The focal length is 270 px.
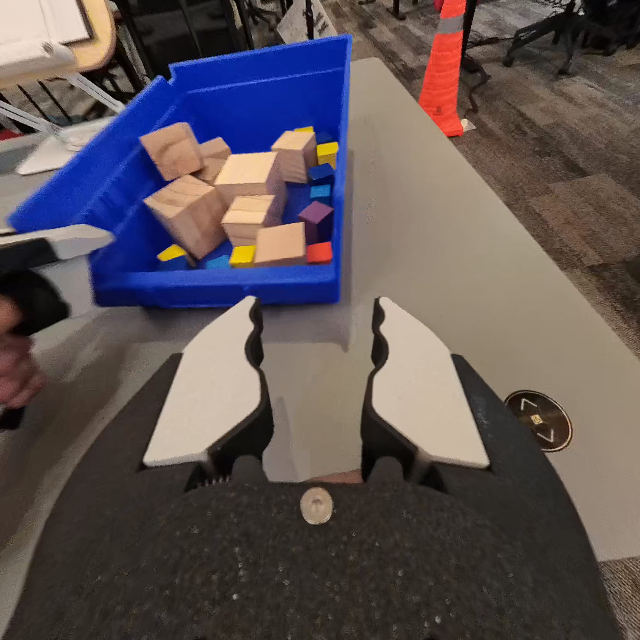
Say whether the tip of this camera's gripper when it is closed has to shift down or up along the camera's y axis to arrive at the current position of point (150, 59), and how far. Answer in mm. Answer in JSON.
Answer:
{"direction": "up", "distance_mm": 1239}

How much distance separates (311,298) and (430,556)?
0.16m

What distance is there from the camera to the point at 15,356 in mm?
171

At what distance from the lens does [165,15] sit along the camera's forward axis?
3.862ft

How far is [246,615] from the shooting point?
0.124 ft

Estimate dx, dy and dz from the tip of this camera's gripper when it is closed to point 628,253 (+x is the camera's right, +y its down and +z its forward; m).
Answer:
(1.145, -0.237, 0.852)

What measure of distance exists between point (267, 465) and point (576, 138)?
2.12 metres

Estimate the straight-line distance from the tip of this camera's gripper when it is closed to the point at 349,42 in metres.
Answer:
0.30

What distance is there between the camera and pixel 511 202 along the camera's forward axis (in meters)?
1.22

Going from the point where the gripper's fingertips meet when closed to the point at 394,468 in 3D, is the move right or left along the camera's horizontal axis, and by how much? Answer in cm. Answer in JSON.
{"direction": "right", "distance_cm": 1.7}

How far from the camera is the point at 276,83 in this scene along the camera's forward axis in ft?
1.02

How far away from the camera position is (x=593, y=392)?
0.531ft

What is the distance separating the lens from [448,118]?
154.6 cm

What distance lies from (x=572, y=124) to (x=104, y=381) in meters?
2.30

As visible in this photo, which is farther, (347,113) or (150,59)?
(150,59)

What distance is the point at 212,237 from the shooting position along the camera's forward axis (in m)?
0.27

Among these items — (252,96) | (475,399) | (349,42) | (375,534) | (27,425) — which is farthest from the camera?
(252,96)

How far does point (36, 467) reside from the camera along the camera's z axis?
0.18 meters

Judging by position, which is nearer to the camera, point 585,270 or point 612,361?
point 612,361

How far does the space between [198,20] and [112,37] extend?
1.34 meters

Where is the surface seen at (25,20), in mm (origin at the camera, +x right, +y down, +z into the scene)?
(-352, -358, 321)

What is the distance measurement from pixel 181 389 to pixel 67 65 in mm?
519

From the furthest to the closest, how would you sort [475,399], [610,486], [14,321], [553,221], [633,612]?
[553,221]
[633,612]
[14,321]
[610,486]
[475,399]

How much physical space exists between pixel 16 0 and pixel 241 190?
1.256ft

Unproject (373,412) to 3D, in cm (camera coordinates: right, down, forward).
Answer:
(1.4, 2.5, 7.1)

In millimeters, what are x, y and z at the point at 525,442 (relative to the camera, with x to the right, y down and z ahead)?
(49, 29, 64)

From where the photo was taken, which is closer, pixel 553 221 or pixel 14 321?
pixel 14 321
